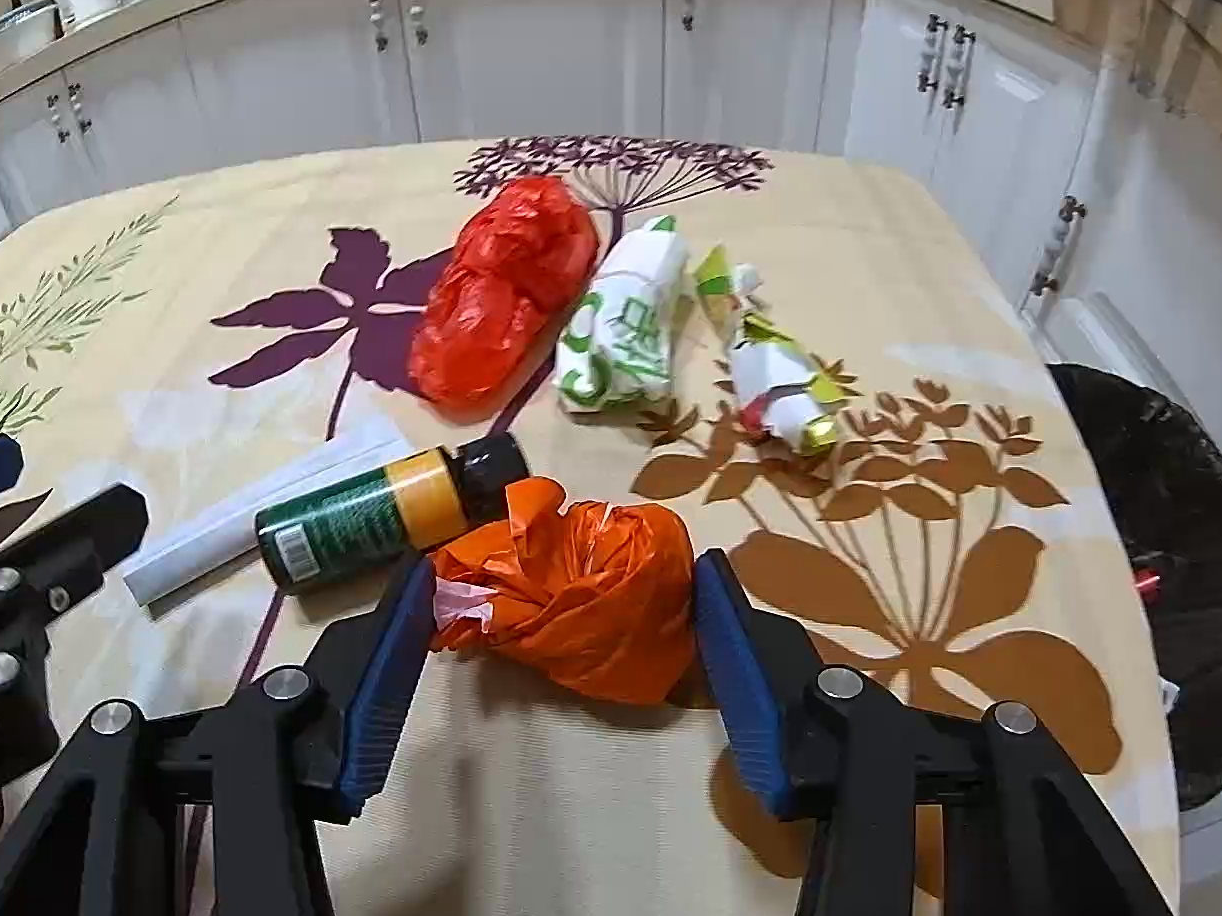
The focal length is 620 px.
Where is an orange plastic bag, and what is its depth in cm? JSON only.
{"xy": [583, 595], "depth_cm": 10.7}
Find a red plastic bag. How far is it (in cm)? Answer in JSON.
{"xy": [522, 261], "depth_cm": 19.1}
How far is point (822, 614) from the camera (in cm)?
13.5
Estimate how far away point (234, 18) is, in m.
0.813
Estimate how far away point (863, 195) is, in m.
0.285
